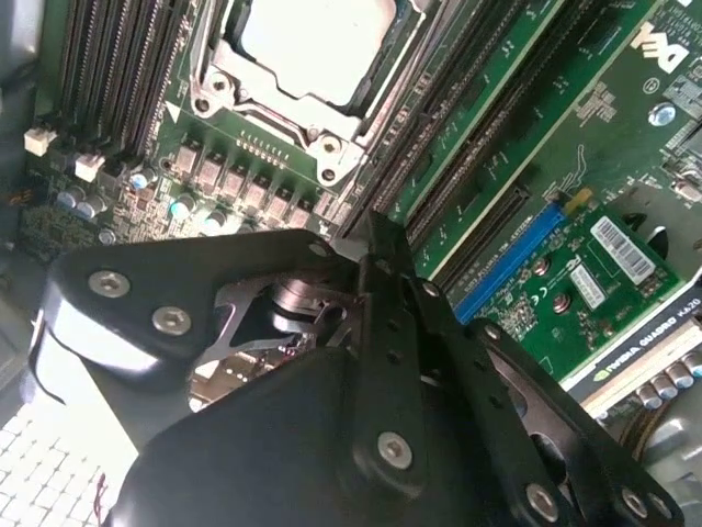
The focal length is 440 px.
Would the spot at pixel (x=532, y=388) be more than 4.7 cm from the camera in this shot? yes
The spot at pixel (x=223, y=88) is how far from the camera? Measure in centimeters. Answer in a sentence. In this image, the depth of the spot at pixel (x=223, y=88) is roughly 16.0 cm.
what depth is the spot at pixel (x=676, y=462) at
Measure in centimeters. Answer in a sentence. Looking through the camera, the spot at pixel (x=676, y=462) is about 20.8 cm away.
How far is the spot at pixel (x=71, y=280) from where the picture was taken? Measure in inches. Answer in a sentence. The estimated depth of the spot at pixel (x=71, y=280) from the camera is 2.8 in.
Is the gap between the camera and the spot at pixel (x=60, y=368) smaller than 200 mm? yes
